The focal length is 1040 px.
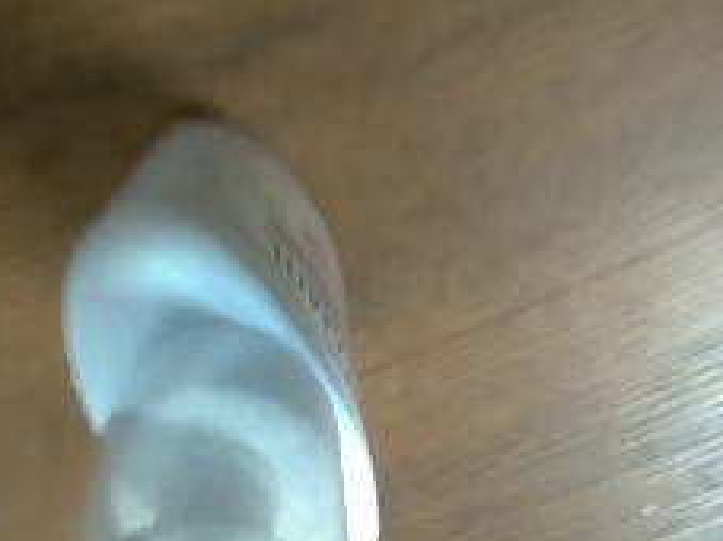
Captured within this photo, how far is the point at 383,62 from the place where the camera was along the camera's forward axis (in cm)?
21.8

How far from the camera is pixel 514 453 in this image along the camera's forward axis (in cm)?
24.5

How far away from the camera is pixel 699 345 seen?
0.241m

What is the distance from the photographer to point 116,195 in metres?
0.221

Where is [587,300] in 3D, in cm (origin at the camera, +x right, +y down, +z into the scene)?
(5.0, 0.7, 23.6)

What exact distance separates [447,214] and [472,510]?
74mm

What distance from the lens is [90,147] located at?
0.219 metres

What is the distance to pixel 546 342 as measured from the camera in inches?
9.36

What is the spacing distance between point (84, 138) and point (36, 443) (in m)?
0.073

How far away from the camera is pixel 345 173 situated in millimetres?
224

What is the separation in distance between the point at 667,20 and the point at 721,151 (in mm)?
31

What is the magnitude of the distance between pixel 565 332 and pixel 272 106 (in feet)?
0.272

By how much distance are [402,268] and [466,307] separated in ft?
0.056

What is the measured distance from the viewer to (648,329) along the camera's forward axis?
0.784 ft

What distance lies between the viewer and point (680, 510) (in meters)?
0.252

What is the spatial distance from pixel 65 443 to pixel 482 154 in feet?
0.379

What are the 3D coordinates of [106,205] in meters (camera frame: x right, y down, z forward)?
(-0.055, -0.014, 0.222)

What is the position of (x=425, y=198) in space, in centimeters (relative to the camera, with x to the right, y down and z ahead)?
(1.3, -1.5, 22.7)
